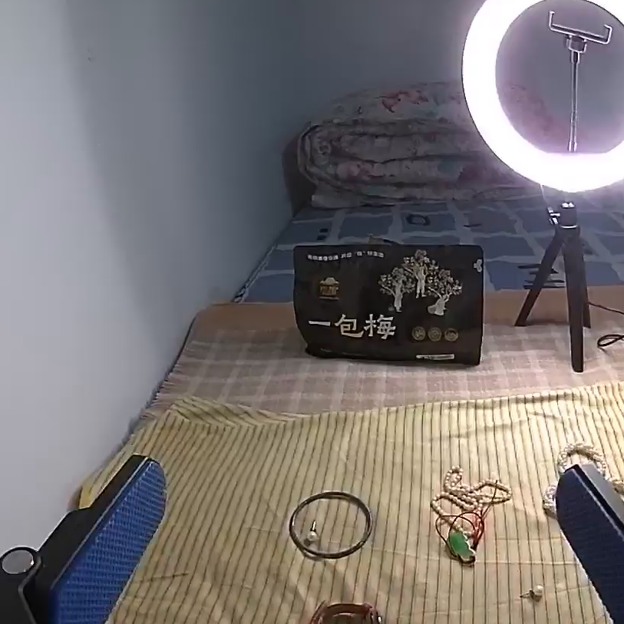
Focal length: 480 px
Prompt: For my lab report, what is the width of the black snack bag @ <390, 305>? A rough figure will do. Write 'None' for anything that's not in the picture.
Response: approx. 6 inches

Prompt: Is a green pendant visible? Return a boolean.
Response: true

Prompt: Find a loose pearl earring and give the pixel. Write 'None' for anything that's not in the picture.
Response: <536, 593>

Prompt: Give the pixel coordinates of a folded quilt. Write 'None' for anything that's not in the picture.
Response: <394, 152>

